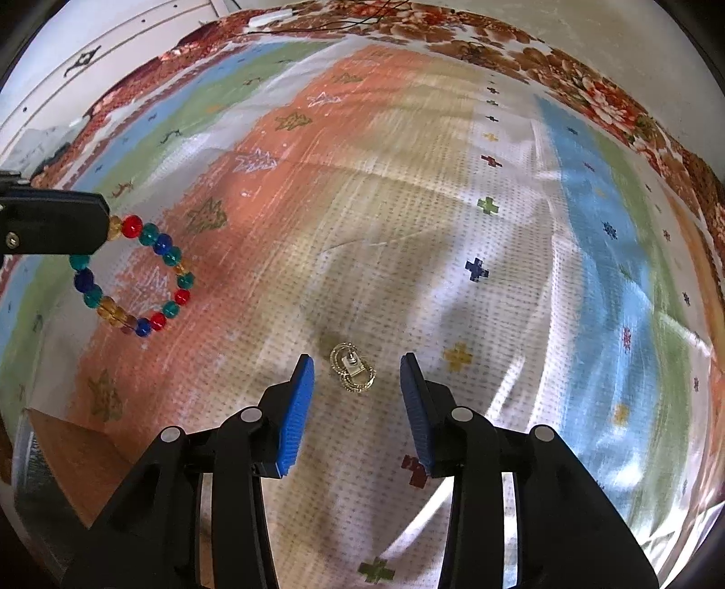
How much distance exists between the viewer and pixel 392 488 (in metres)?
0.10

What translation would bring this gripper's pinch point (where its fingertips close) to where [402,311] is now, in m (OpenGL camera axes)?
(0.021, 0.029, -0.017)

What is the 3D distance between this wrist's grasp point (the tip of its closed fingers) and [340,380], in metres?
0.01

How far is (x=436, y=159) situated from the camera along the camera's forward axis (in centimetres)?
20.3

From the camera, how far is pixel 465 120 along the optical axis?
0.24 meters

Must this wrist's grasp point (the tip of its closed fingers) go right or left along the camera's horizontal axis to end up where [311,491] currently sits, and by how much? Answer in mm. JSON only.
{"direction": "left", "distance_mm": 25}

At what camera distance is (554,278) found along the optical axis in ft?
0.51

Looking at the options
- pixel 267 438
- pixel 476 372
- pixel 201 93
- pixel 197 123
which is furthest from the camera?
pixel 201 93

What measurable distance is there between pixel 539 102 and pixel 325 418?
53.0cm

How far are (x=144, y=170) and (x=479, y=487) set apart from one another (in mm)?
345

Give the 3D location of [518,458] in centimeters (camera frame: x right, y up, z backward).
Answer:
(4.8, -4.9, -6.5)

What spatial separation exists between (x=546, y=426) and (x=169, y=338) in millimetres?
186

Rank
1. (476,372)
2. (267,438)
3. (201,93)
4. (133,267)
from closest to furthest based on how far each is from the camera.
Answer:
(267,438), (476,372), (133,267), (201,93)

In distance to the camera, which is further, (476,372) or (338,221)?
(338,221)

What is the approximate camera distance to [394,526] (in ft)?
0.31

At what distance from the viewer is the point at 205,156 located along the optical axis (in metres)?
0.21

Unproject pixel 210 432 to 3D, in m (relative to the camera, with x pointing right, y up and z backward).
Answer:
(-0.050, -0.044, -0.074)

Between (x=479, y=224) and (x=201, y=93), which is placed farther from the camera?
(x=201, y=93)

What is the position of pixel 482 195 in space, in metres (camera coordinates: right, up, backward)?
(0.091, 0.076, -0.185)

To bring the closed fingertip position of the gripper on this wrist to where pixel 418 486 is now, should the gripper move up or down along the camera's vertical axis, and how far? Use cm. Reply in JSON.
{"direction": "down", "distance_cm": 5.1}

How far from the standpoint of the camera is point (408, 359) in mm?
110

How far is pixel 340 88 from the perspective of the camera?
0.27m

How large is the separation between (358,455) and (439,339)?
7.1 cm

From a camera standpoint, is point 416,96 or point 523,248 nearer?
point 523,248

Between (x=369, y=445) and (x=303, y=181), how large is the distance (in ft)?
0.59

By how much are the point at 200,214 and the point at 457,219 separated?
0.18 meters

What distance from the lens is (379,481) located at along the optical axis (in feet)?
0.35
